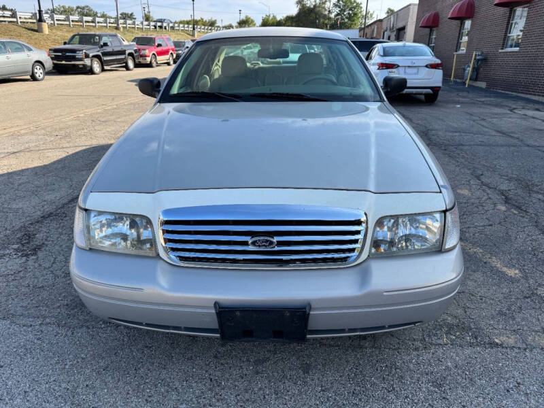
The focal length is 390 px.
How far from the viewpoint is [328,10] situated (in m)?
72.7

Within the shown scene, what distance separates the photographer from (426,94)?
10.1m

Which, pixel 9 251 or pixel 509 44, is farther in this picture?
pixel 509 44

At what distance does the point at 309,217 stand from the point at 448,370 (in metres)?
1.12

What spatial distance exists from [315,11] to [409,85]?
6986 centimetres

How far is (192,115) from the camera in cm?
259

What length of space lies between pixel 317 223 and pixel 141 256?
805mm

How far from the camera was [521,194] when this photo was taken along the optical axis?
426cm

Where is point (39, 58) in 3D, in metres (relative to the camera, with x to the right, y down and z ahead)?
(-8.55, -5.33, 14.32)

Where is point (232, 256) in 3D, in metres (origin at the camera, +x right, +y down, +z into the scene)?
(-0.17, 0.23, 1.69)

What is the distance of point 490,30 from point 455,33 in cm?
371

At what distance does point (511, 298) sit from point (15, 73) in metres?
15.9

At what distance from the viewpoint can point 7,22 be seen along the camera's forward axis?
98.2ft

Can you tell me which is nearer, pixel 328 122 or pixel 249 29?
pixel 328 122

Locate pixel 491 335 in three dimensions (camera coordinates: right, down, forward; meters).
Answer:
(1.23, 0.74, 2.20)

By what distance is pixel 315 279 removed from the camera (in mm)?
1657

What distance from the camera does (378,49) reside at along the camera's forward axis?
10.7 m

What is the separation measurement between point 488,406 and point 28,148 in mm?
6444

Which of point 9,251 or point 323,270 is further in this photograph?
point 9,251

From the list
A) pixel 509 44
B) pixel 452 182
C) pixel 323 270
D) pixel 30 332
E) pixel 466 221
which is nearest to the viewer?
pixel 323 270

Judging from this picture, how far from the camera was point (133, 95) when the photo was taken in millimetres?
11172

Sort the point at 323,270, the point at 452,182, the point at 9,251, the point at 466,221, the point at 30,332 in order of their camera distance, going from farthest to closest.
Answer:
the point at 452,182, the point at 466,221, the point at 9,251, the point at 30,332, the point at 323,270

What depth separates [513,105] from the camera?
10508 mm
